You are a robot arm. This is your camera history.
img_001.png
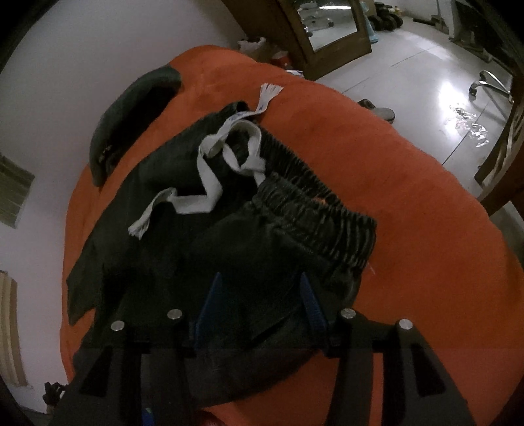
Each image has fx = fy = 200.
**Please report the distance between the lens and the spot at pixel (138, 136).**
0.506 m

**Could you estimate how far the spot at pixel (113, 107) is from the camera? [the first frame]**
0.419 m

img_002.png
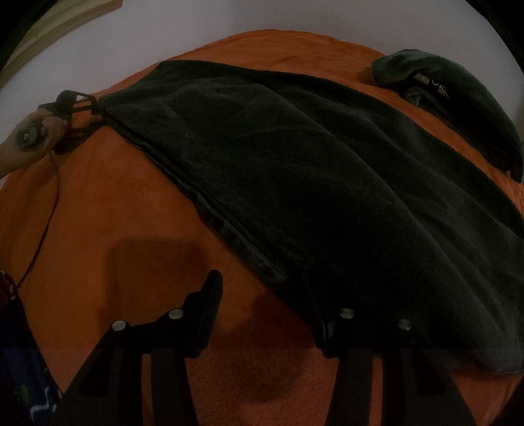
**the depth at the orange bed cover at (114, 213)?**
0.139 m

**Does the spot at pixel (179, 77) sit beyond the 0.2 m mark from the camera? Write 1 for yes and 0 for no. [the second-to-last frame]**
1

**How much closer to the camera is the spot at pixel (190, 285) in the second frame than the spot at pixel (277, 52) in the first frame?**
0.713 m

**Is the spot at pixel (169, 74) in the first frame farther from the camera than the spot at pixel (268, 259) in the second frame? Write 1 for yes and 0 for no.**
1

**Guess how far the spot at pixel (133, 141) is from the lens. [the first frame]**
0.509 m

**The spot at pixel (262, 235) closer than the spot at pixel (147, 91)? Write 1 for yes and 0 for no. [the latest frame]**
1

